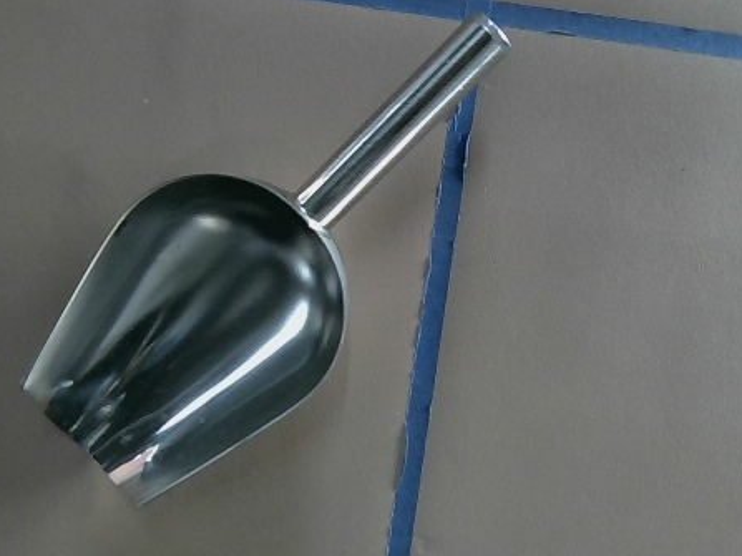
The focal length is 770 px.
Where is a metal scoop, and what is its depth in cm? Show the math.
Pixel: (198, 322)
Edge pixels: (78, 443), (496, 25)
Span in the image = √((496 − 78)² + (443 − 25)²) = 591 px
True span ≈ 23.5 cm
Depth = focal length × true span / span in the image = 770 × 23.5 / 591 = 30.6 cm
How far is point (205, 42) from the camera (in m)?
0.324
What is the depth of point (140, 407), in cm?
30.8
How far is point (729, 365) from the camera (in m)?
0.329
